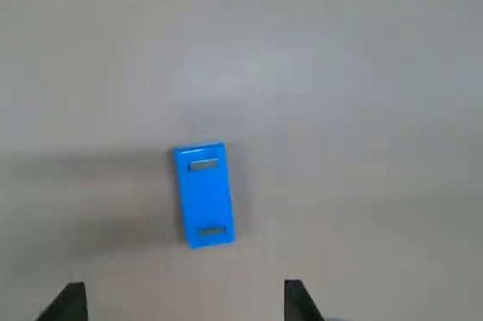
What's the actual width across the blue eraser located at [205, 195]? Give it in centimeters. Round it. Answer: 6 centimeters
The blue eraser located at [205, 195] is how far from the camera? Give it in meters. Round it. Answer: 0.36 meters
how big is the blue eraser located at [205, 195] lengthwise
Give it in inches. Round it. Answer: 4 inches
